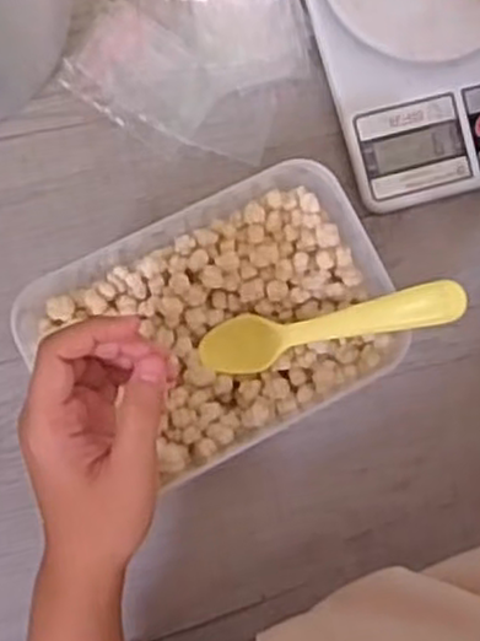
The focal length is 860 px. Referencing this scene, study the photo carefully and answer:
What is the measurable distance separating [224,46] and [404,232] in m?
0.164

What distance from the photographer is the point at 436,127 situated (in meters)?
0.539

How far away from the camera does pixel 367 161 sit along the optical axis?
53.7 cm

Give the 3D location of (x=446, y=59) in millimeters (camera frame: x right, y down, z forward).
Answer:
(129, -163, 529)

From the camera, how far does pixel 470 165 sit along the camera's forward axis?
1.781ft

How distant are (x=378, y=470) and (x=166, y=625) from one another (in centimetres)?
15.7

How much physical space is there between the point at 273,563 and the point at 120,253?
20.7 cm

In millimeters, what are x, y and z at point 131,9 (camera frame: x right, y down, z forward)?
(-66, -194, 550)

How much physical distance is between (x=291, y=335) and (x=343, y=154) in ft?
0.466

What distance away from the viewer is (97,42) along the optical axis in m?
0.549

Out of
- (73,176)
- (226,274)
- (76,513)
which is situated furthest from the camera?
(73,176)

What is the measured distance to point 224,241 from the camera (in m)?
0.497

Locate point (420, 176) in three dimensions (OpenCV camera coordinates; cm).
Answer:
(11.5, -9.2, 54.2)

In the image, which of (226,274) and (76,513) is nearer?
(76,513)

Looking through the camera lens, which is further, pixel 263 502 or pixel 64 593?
pixel 263 502

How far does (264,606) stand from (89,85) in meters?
0.338

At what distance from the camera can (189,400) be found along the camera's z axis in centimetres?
49.0

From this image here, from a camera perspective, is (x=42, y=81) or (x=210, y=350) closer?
(x=210, y=350)

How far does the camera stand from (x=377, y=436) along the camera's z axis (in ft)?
1.767

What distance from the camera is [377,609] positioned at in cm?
35.2

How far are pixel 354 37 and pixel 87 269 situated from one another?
21.5cm

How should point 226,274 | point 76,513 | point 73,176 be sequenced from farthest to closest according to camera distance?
point 73,176
point 226,274
point 76,513

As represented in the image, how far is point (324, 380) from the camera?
19.20 inches
